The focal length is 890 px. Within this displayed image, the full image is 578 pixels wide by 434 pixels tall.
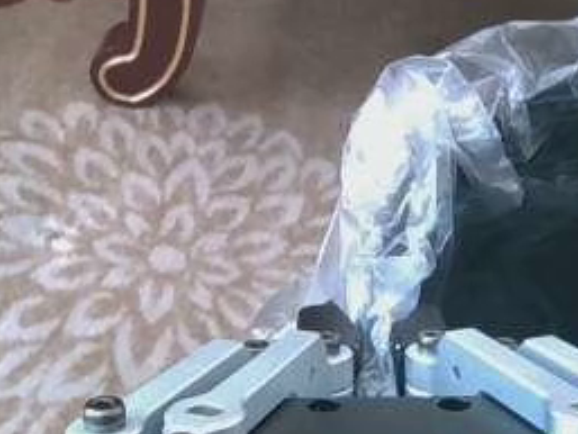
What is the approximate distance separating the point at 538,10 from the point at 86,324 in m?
0.823

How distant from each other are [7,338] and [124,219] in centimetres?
15.1

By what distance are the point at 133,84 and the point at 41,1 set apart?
192 millimetres

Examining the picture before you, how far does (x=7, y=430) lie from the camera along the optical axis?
2.025 ft

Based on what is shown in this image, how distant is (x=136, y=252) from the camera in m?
0.750

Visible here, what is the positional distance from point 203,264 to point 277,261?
0.065 meters

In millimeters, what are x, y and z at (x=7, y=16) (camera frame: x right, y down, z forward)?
(-295, -210, 923)

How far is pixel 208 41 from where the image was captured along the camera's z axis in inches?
38.63

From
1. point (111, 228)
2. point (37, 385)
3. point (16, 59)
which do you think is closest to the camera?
point (37, 385)

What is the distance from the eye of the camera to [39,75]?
871 mm

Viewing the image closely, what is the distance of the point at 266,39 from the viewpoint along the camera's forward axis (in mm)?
1015

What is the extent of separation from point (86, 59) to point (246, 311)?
13.41 inches

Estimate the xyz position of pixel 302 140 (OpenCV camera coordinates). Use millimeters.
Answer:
(14, -78, 903)

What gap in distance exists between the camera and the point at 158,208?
790 millimetres

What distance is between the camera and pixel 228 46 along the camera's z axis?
3.231ft

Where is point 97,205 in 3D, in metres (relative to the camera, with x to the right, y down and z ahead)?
(-0.165, -0.010, 0.775)

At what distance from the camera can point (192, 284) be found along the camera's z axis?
2.434 ft

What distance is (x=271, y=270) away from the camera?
0.771 meters

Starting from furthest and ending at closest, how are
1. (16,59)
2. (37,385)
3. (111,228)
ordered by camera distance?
(16,59) → (111,228) → (37,385)

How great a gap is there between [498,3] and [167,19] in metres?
0.596

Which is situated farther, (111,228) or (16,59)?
(16,59)
